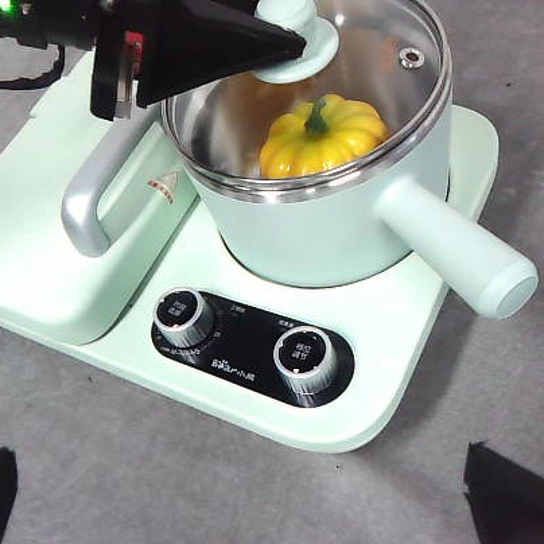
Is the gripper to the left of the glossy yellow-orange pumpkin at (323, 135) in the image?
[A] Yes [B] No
A
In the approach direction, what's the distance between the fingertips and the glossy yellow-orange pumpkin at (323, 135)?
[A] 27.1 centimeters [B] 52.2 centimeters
A
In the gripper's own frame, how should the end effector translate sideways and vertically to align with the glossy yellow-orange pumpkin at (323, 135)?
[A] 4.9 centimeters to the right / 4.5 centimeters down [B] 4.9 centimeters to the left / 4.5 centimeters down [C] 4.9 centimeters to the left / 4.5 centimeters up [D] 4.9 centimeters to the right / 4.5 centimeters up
D
